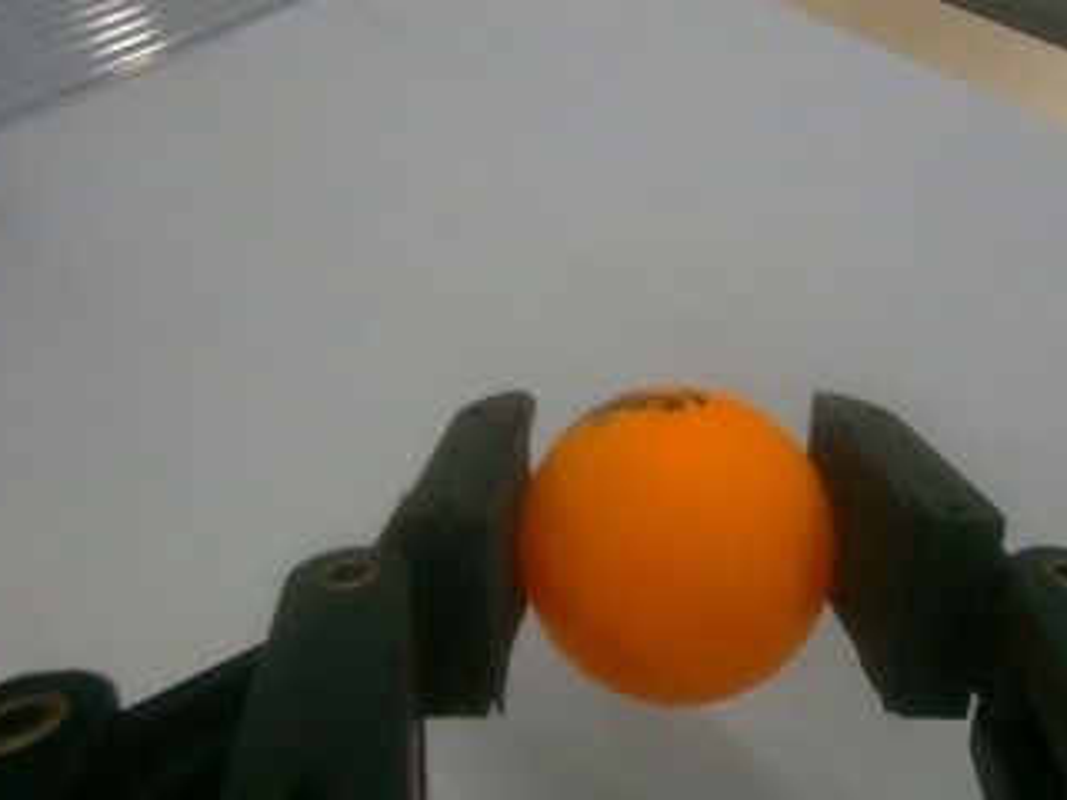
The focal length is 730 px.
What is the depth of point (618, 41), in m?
0.293
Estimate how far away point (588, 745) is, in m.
0.146
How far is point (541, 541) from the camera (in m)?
0.078
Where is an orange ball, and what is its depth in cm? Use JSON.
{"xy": [678, 518], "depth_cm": 7.2}
